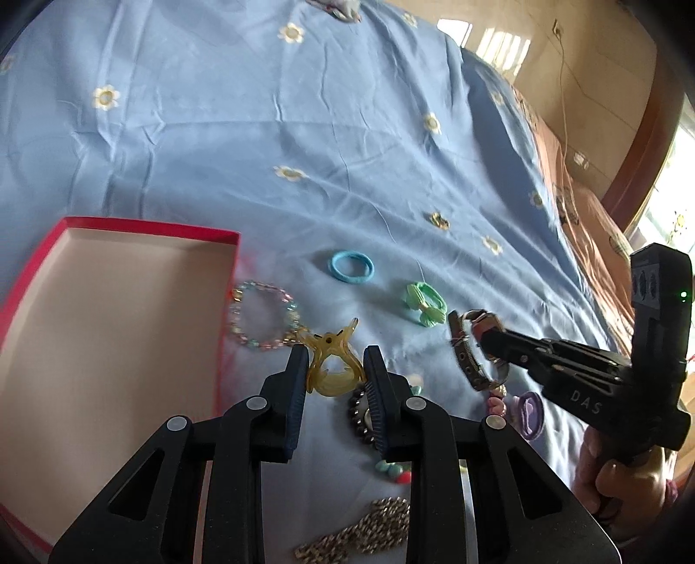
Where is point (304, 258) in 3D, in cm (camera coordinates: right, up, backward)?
(-2.9, 2.5, -25.1)

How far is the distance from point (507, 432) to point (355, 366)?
7.4 cm

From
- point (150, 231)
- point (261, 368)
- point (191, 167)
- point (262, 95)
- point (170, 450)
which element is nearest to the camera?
point (170, 450)

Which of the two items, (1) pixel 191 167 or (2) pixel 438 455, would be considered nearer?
(2) pixel 438 455

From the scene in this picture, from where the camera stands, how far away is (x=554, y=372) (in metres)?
0.104

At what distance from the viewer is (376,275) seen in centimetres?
25.9

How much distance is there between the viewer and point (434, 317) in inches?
8.85

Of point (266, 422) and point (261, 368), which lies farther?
point (261, 368)

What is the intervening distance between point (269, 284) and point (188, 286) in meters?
0.071

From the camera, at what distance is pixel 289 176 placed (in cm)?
33.3

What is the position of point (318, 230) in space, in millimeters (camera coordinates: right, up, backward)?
(-17, 56, -265)

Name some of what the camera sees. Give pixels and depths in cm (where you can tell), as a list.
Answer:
- red box (148, 228): 20.1 cm
- small gold ring (440, 221)
- green bow hair tie (424, 304)
- blue hair tie (351, 267)
- pastel bead bracelet (261, 321)
- chain (369, 529)

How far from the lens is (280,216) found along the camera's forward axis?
0.262 meters

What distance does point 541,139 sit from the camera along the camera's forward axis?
627mm

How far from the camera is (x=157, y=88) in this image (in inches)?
9.88

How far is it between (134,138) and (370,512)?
489mm

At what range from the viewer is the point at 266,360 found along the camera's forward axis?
7.14 inches

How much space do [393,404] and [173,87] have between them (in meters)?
0.466
